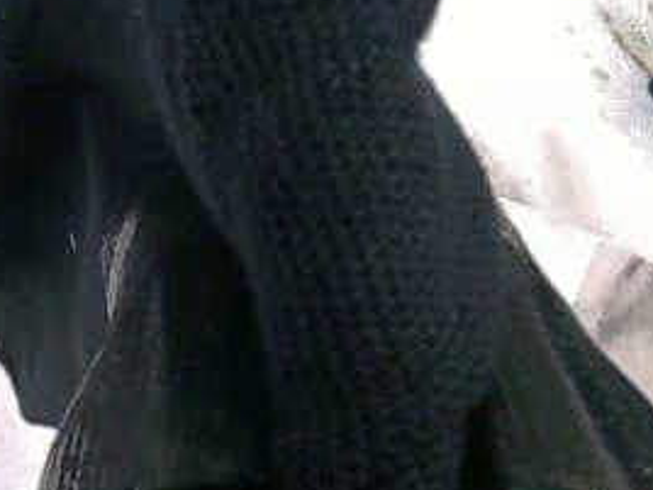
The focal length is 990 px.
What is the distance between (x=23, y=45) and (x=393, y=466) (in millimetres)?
55

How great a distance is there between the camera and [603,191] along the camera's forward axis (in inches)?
37.30

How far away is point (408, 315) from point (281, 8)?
0.062ft

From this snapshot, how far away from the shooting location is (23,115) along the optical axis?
10.1cm

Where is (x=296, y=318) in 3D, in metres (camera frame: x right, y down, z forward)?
(-0.002, 0.004, 0.058)

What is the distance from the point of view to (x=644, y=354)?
91.8 centimetres

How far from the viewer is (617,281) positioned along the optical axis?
92.8cm

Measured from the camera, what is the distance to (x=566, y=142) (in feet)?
3.116

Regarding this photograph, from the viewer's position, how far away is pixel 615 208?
0.946 m

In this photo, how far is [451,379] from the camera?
0.059 metres

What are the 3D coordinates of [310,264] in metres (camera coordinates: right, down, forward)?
(-0.001, 0.001, 0.057)

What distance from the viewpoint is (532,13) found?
0.977 m

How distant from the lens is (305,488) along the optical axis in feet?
0.187

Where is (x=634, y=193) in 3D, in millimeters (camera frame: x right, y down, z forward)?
(284, -47, 956)
